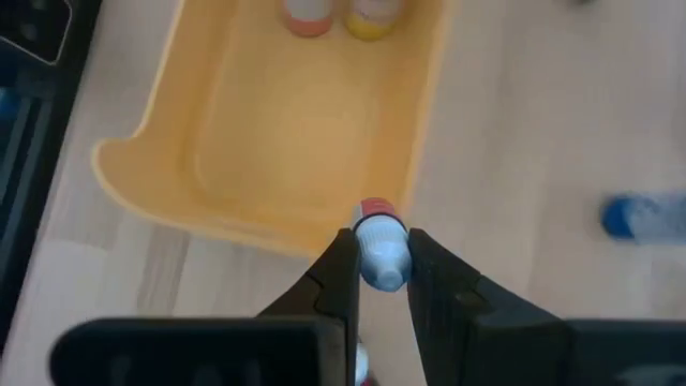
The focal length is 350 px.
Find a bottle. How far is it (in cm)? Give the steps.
Position in the image: (308, 17)
Opposite edges: (284, 18), (331, 18)
Apparent size = 331 − 284 = 47 px
Actual size ≈ 3.1 cm
Depth = focal length × actual size / apparent size = 350 × 3.1 / 47 = 23.1 cm
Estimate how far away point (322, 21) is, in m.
0.227
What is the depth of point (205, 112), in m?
0.226
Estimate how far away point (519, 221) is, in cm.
24.2
